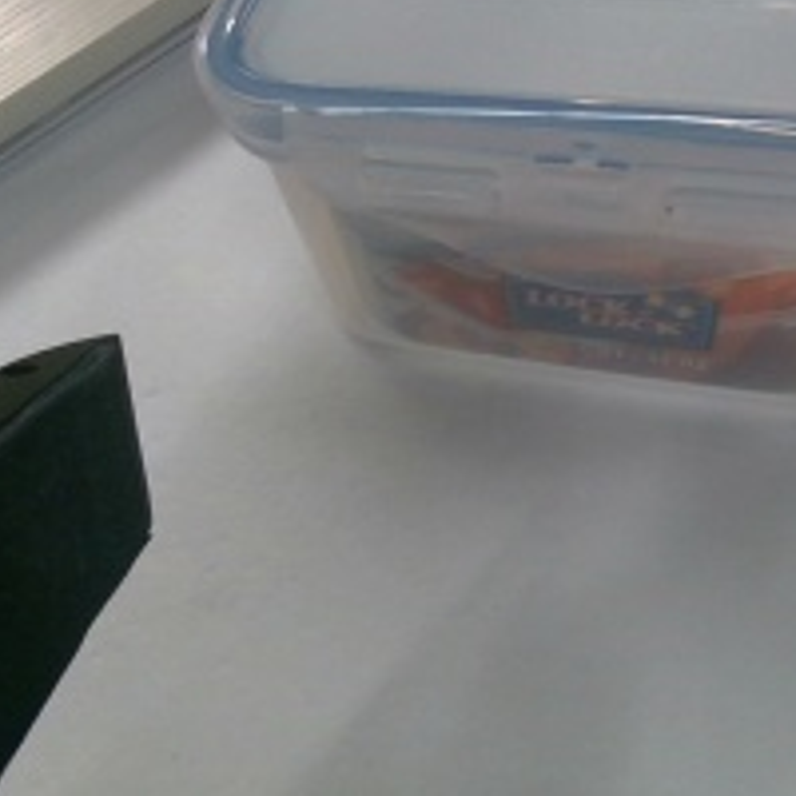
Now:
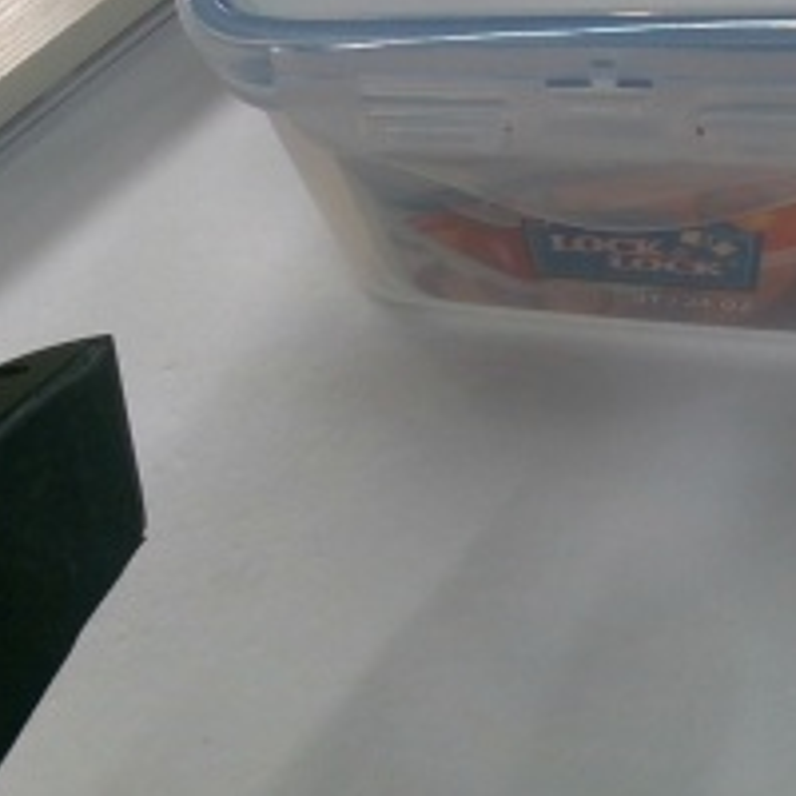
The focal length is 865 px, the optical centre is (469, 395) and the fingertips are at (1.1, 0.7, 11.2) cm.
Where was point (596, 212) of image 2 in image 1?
[570, 273]
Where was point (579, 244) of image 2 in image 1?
[552, 300]
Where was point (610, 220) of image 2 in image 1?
[583, 281]
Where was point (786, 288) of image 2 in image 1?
[738, 350]
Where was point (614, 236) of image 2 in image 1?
[586, 295]
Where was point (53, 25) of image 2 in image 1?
[51, 56]
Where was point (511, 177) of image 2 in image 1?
[495, 237]
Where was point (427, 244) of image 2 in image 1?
[410, 291]
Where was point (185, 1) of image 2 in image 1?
[200, 55]
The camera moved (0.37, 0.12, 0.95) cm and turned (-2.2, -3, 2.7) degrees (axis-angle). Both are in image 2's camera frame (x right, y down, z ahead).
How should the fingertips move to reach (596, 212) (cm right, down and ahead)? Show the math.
Same point in image 1: (570, 273)
Lens distortion: small
With the camera's turn undone = (570, 273) rotated by (2.2, 3, -2.7) degrees = (610, 232)
Shift in y = 232 - 212 = 20 px
Pixels from centre = 232 - 395 = -163 px
Depth = (focal length × move down - pixels from centre × move ahead) / shift = (865 × 0.12 - (-163) × 0.95) / 20 = (103.8 - (-154.85)) / 20 = 258.65 / 20 = 12.9 cm
Right of the camera = (x - centre x) × depth / focal length = (596 - 469) × 12.9 / 865 = 1.9 cm
Down from the camera = (y - centre y) × depth / focal length = (212 - 395) × 12.9 / 865 = -2.7 cm
From the fingertips = (right, down, depth) - fingertips = (1.9, -2.7, 12.9) - (1.1, 0.7, 11.2) = (0.8, -3.4, 1.7) cm
Between the fingers? no
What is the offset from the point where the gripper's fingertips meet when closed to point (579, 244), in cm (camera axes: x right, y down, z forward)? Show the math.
Same point in image 1: (552, 300)
Lens distortion: small
With the camera's turn undone = (552, 300) rotated by (2.2, 3, -2.7) degrees = (593, 261)
Shift in y = 261 - 244 = 17 px
Pixels from centre = 261 - 395 = -134 px
Depth = (focal length × move down - pixels from centre × move ahead) / shift = (865 × 0.12 - (-134) × 0.95) / 17 = (103.8 - (-127.3)) / 17 = 231.1 / 17 = 13.6 cm
Right of the camera = (x - centre x) × depth / focal length = (579 - 469) × 13.6 / 865 = 1.7 cm
Down from the camera = (y - centre y) × depth / focal length = (244 - 395) × 13.6 / 865 = -2.4 cm
From the fingertips = (right, down, depth) - fingertips = (1.7, -2.4, 13.6) - (1.1, 0.7, 11.2) = (0.6, -3.1, 2.4) cm
Between the fingers? no
